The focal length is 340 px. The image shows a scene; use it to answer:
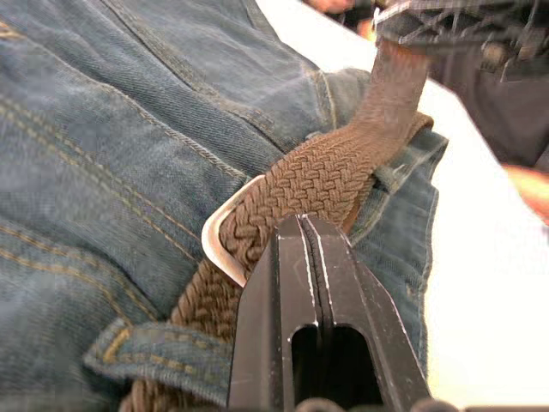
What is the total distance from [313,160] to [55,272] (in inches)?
3.58

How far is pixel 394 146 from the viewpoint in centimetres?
18.0

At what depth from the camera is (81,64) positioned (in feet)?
0.457

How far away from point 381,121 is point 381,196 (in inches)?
2.16

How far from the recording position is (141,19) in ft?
0.665

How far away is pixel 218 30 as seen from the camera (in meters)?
0.253

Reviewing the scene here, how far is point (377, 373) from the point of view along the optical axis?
0.052 meters

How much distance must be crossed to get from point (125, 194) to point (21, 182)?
2.7 cm

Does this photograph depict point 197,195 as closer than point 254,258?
No

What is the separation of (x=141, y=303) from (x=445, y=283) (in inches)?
5.05

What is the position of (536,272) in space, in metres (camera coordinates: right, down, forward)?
(0.156, 0.039, 0.198)

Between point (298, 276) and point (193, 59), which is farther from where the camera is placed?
point (193, 59)

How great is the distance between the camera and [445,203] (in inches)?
8.33

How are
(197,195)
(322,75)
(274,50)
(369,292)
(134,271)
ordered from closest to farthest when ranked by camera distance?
(369,292), (134,271), (197,195), (322,75), (274,50)

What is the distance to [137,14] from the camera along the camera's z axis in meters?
0.205

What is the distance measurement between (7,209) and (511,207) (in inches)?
12.26

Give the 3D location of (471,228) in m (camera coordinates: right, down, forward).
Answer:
(0.119, 0.013, 0.202)

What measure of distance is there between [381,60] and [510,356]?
0.504 ft

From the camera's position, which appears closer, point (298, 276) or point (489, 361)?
point (298, 276)

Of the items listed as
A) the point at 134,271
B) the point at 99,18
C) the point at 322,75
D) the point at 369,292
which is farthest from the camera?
the point at 322,75

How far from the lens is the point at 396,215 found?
16.9 cm

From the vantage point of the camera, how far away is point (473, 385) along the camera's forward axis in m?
0.114

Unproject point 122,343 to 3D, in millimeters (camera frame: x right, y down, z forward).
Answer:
(-34, 30, 74)
